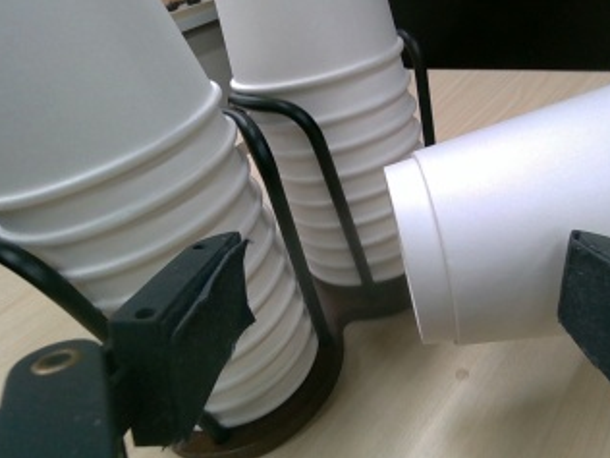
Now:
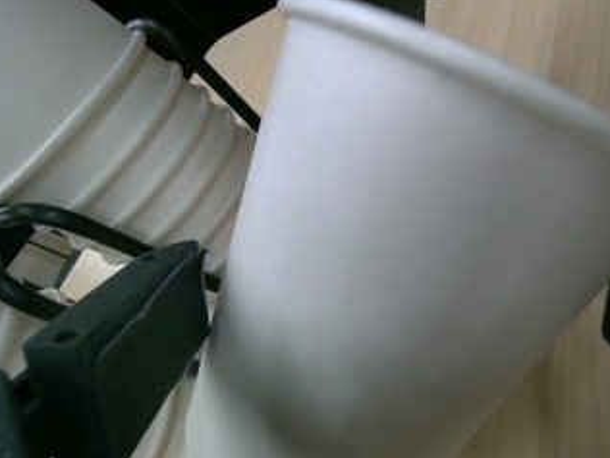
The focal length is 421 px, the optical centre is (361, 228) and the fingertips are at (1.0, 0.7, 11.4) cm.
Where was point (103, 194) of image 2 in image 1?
[336, 124]
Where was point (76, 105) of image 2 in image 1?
[354, 63]
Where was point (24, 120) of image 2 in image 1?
[326, 51]
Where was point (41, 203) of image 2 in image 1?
[298, 106]
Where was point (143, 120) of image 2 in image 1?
[379, 96]
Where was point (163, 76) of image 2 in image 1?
[399, 77]
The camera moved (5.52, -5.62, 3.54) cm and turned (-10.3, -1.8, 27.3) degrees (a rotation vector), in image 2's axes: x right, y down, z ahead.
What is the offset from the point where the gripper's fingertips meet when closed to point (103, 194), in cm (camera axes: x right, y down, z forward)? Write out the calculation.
Same point in image 1: (336, 124)
Lens distortion: small
Corrected for the turn = (336, 124) rotated by (10.3, 1.8, -27.3) degrees = (282, 64)
Shift in x = 282 − 103 = 179 px
Pixels from centre = 282 − 361 = -79 px
Depth = (focal length × move right − pixels from centre × move ahead) / shift = (421 × 5.52 − (-79) × 3.54) / 179 = (2323.92 − (-279.66)) / 179 = 2603.58 / 179 = 14.5 cm
Right of the camera = (x − centre x) × depth / focal length = (103 − 361) × 14.5 / 421 = -8.9 cm
Down from the camera = (y − centre y) × depth / focal length = (194 − 228) × 14.5 / 421 = -1.2 cm
Offset = (right, down, depth) − fingertips = (-8.9, -1.2, 14.5) − (1.0, 0.7, 11.4) = (-9.9, -1.9, 3.1) cm
Between the fingers? no
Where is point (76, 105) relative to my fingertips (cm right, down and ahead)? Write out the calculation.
Same point in image 1: (354, 63)
Lens distortion: small
Corrected for the turn = (354, 63) rotated by (10.3, 1.8, -27.3) degrees = (267, -7)
Shift in x = 267 − 76 = 191 px
Pixels from centre = 267 − 361 = -94 px
Depth = (focal length × move right − pixels from centre × move ahead) / shift = (421 × 5.52 − (-94) × 3.54) / 191 = (2323.92 − (-332.76)) / 191 = 2656.68 / 191 = 13.9 cm
Right of the camera = (x − centre x) × depth / focal length = (76 − 361) × 13.9 / 421 = -9.4 cm
Down from the camera = (y − centre y) × depth / focal length = (105 − 228) × 13.9 / 421 = -4.1 cm
Offset = (right, down, depth) − fingertips = (-9.4, -4.1, 13.9) − (1.0, 0.7, 11.4) = (-10.4, -4.8, 2.5) cm
Between the fingers? no
